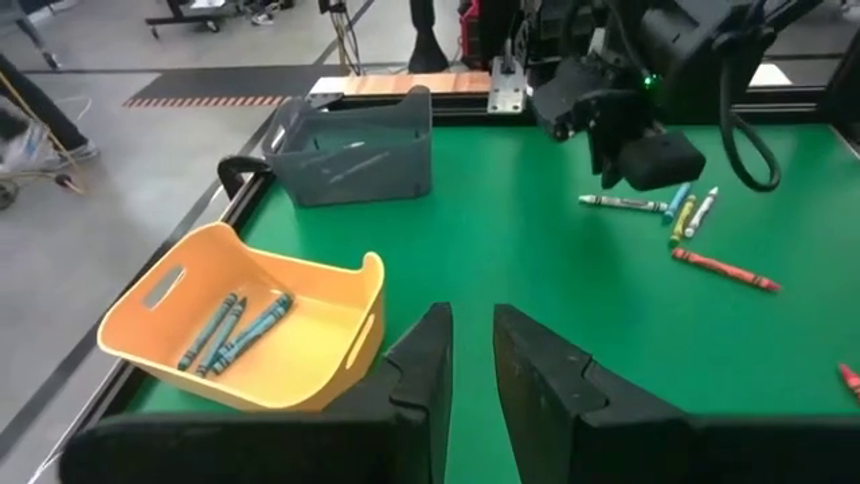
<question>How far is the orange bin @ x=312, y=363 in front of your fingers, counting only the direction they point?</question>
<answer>224 mm</answer>
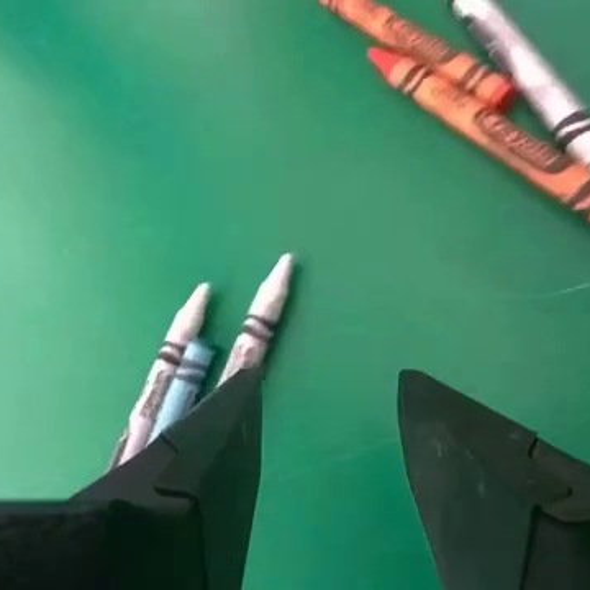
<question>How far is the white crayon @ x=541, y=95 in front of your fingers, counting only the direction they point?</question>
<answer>48 mm</answer>
